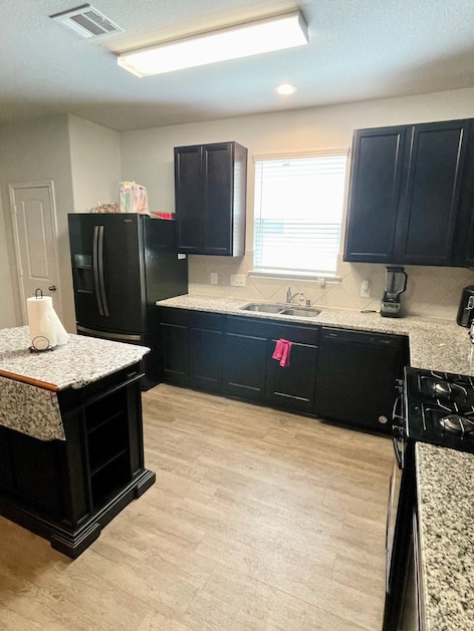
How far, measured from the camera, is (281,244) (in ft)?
11.7

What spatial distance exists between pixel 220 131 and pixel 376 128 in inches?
66.2

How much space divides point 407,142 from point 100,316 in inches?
125

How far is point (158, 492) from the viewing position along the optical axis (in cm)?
219

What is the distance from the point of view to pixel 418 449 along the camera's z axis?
1.11 meters

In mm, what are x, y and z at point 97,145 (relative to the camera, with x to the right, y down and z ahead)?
(-1589, -1950, 3952)

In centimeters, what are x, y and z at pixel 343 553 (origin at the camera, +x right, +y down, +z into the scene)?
(55, 122, 175)

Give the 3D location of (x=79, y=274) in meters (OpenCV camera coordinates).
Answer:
(-1.62, -0.43, 3.58)

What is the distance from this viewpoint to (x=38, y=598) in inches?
61.0

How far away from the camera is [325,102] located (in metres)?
3.10

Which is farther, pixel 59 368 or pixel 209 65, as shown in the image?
pixel 209 65

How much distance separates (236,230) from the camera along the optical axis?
3495mm

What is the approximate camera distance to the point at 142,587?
160 cm

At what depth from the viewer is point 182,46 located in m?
2.15

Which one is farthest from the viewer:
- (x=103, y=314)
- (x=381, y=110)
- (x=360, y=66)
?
(x=103, y=314)

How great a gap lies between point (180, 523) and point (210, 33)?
286cm

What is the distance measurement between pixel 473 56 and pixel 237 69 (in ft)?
5.19

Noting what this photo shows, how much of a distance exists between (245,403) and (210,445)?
0.77m

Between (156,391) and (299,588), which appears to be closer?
(299,588)

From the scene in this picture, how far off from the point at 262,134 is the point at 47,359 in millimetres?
2919

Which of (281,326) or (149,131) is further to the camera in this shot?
(149,131)

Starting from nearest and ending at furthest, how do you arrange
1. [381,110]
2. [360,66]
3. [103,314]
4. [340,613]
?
[340,613] → [360,66] → [381,110] → [103,314]

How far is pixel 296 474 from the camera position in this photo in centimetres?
236
